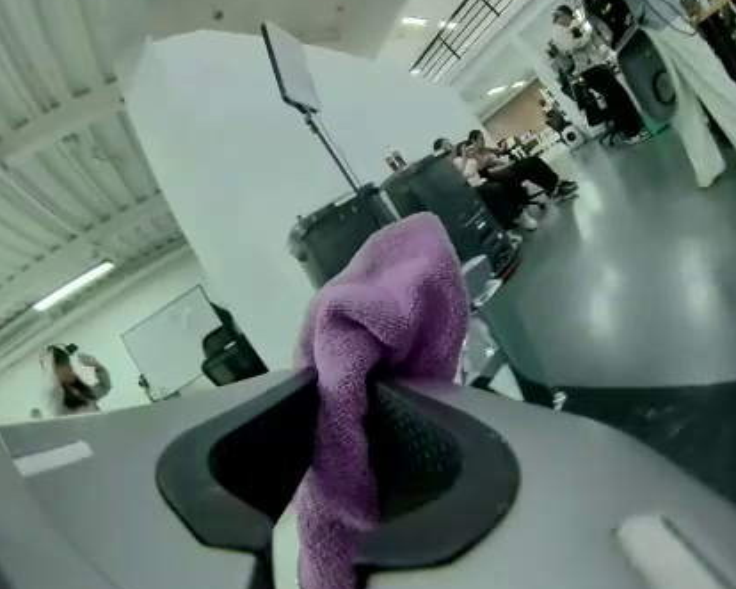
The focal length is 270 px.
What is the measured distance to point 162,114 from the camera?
2.636 feet

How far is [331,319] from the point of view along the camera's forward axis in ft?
0.333

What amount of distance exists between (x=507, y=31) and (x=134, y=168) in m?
5.902

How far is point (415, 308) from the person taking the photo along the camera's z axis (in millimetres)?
103

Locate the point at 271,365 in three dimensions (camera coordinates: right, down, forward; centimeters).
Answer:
(-33.7, 26.1, 93.0)

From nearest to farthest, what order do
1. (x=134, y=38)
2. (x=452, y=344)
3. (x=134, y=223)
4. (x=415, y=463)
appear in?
(x=415, y=463)
(x=452, y=344)
(x=134, y=38)
(x=134, y=223)

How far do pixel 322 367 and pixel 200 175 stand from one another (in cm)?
113.9

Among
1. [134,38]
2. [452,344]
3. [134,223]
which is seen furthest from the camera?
[134,223]

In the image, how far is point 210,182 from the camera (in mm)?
912

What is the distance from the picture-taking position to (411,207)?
1.713 meters

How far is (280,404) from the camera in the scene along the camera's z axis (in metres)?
0.083

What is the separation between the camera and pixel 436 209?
1673mm

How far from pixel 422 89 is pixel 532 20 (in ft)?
8.403

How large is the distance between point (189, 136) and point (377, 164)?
60.51 inches

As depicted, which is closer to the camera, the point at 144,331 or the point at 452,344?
the point at 452,344

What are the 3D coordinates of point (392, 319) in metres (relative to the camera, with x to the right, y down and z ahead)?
(0.009, 0.009, 0.101)

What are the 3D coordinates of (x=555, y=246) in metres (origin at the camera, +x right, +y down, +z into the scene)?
(1.363, -0.296, 1.753)

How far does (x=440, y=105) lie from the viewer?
9.648 feet

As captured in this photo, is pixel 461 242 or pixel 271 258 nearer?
pixel 271 258

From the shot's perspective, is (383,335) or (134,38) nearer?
(383,335)

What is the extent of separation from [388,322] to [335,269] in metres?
1.173

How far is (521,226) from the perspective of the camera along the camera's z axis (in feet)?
7.395

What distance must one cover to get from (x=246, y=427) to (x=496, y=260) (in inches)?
77.82
